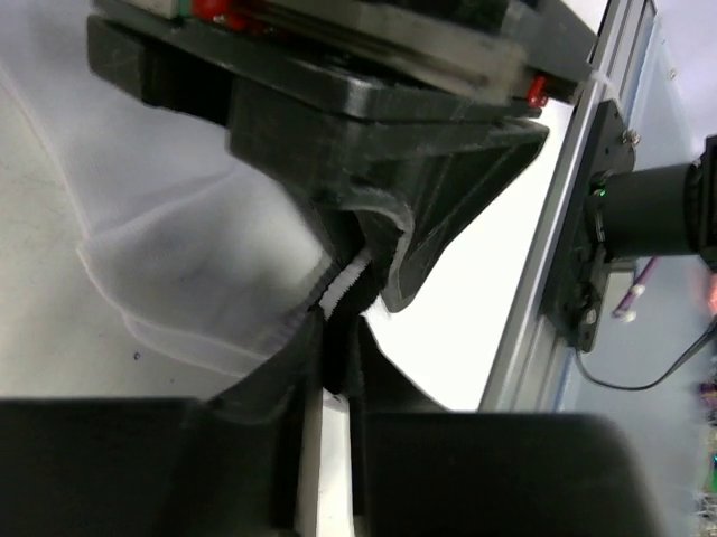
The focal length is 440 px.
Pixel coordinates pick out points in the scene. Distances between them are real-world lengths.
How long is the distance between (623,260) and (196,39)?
348 mm

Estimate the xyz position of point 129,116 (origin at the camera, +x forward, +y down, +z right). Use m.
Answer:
(0.126, -0.045, -0.066)

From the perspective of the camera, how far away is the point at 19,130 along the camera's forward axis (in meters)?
0.11

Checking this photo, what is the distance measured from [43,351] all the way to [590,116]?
1.241 feet

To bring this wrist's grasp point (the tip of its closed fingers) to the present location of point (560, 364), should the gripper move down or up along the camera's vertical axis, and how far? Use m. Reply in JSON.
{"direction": "down", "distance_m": 0.047}

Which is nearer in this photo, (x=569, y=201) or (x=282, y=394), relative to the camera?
(x=282, y=394)

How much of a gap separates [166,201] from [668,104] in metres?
0.56

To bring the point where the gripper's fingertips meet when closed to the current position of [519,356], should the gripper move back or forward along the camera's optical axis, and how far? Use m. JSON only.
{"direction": "forward", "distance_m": 0.118}

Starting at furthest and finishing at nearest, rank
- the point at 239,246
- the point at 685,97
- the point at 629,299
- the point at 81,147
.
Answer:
the point at 685,97 → the point at 629,299 → the point at 239,246 → the point at 81,147

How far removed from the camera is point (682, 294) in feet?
1.72

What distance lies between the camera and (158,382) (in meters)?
0.13

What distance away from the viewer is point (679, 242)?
0.913 ft

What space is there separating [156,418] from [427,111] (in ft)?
0.17

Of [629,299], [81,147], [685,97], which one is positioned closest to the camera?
[81,147]

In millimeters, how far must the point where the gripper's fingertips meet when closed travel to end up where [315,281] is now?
22

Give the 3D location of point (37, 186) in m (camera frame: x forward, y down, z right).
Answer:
(0.112, -0.022, -0.082)

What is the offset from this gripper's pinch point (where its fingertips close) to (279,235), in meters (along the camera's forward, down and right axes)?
(0.006, -0.030, -0.021)

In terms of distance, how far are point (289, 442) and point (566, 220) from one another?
0.30 m

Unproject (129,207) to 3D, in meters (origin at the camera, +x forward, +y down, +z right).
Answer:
(0.126, -0.018, -0.066)

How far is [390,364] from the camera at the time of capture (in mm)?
99

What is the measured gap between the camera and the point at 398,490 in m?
0.03

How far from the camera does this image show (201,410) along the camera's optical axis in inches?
1.34

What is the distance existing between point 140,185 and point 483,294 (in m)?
0.18

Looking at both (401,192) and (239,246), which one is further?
(239,246)

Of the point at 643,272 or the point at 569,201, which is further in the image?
the point at 643,272

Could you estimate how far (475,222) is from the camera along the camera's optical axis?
0.24 m

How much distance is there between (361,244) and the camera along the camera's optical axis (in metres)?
0.16
